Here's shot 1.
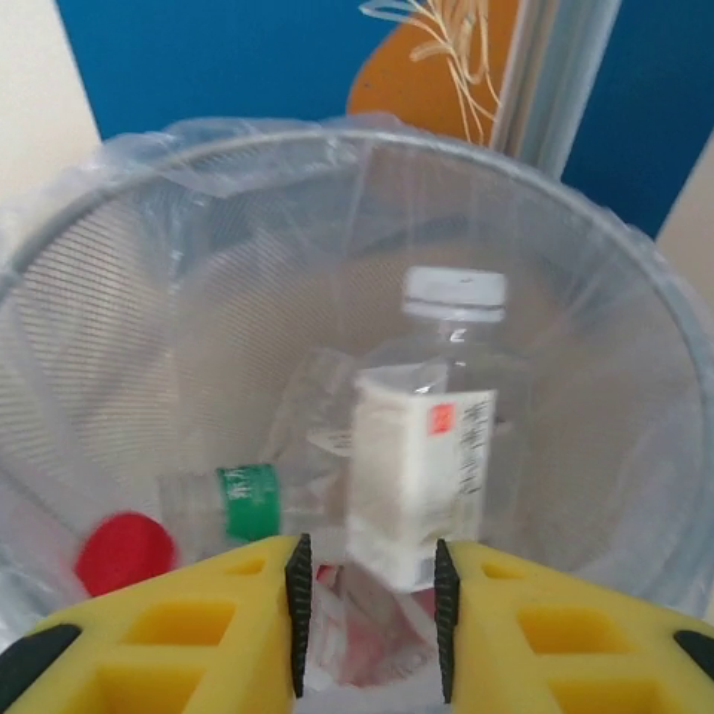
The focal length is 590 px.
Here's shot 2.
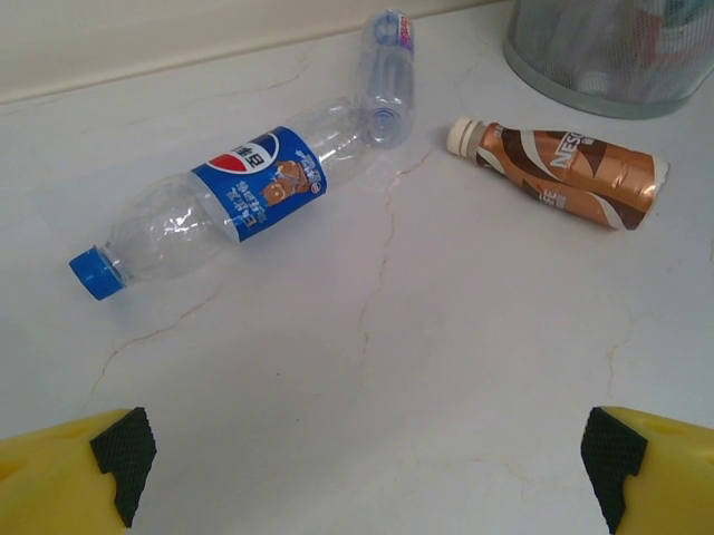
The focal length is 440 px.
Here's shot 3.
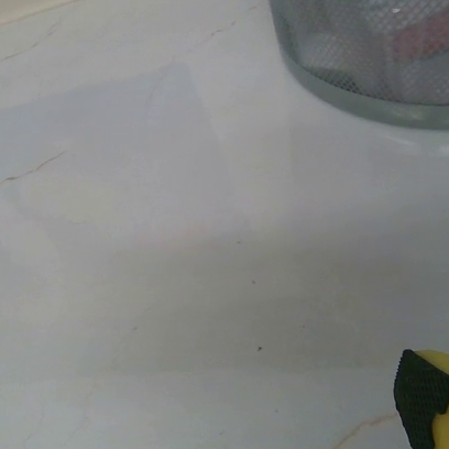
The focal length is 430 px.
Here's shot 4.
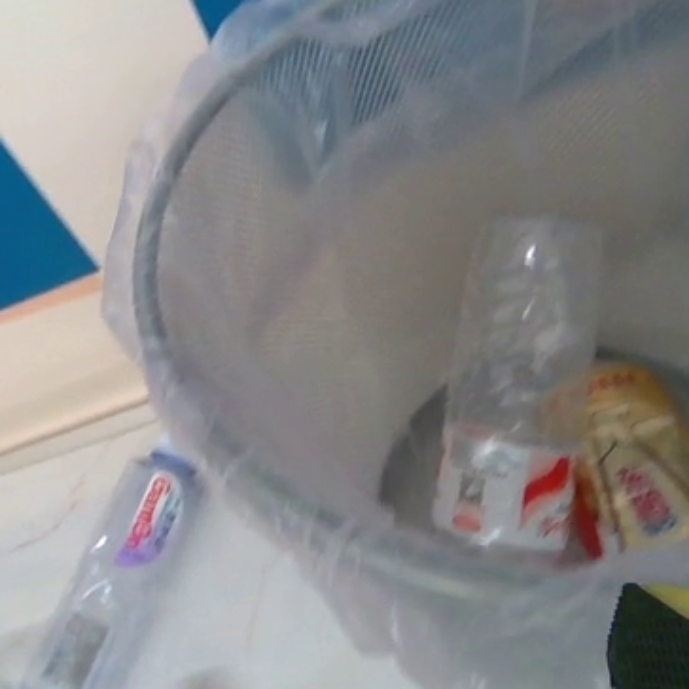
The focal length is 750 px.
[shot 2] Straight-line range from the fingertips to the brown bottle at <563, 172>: 29.8 centimeters.
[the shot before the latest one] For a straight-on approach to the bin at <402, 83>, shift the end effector 10.0 centimeters right and 3.8 centimeters up.
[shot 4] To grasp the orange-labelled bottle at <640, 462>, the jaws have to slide right.
